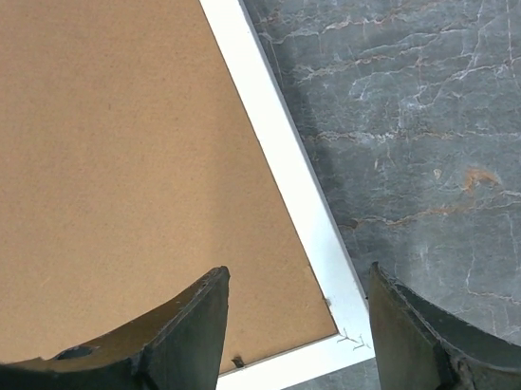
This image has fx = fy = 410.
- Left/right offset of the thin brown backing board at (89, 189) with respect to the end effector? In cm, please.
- 12.2 centimetres left
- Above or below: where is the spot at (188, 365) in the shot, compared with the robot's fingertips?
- below
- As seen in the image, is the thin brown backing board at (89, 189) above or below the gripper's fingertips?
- above
